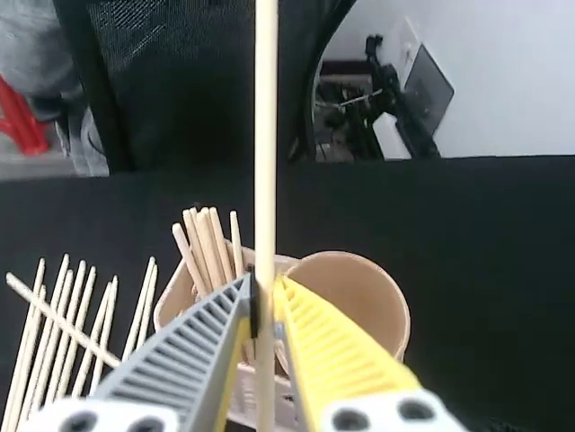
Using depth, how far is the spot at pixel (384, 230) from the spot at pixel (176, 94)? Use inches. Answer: It's about 14.1in.
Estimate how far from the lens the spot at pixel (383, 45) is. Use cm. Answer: It's roughly 153.1cm from the lens.
